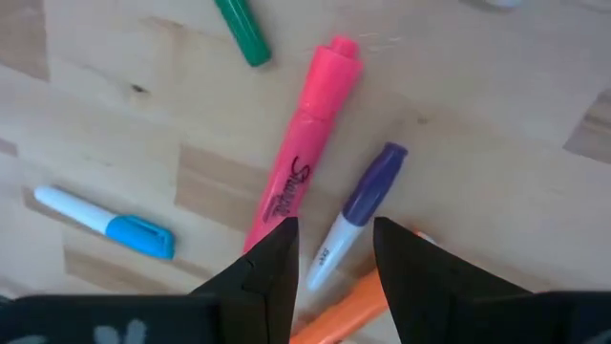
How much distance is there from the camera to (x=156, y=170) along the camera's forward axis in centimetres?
15.6

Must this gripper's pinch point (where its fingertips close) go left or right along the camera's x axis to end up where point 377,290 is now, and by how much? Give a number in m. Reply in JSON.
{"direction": "right", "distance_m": 0.021}

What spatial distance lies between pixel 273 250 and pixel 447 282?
40mm

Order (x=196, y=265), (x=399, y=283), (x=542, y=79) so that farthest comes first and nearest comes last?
(x=196, y=265) → (x=542, y=79) → (x=399, y=283)

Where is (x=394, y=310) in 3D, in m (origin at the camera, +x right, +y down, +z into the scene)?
(0.025, 0.038, 0.087)

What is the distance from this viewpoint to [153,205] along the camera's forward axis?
0.17 meters

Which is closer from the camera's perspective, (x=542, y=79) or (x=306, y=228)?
(x=542, y=79)

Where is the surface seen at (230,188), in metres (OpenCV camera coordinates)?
(-0.037, 0.007, 0.149)

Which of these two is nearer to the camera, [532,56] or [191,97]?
[532,56]

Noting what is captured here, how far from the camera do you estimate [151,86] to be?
139mm

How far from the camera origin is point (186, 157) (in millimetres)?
149

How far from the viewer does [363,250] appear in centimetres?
14.4

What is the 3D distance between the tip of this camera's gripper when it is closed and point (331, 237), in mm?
29

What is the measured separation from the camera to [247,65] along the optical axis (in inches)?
4.93

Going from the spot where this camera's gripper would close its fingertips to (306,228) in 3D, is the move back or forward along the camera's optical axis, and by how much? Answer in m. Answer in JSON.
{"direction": "forward", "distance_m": 0.038}

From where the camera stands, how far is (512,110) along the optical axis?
10.9 cm

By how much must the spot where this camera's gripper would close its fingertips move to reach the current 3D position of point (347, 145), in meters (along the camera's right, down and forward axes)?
(0.006, -0.030, 0.018)

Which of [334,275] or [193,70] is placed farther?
[334,275]

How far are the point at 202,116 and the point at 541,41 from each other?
130 mm

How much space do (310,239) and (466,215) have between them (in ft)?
0.23

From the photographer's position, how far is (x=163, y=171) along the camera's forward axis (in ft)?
0.51

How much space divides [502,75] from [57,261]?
269 millimetres

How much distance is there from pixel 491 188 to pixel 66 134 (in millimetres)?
204

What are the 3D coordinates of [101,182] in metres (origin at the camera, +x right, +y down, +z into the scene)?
(-0.112, 0.004, 0.168)

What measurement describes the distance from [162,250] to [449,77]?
0.16 metres

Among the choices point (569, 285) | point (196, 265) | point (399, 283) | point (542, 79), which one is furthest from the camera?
point (196, 265)

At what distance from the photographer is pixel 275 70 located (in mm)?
123
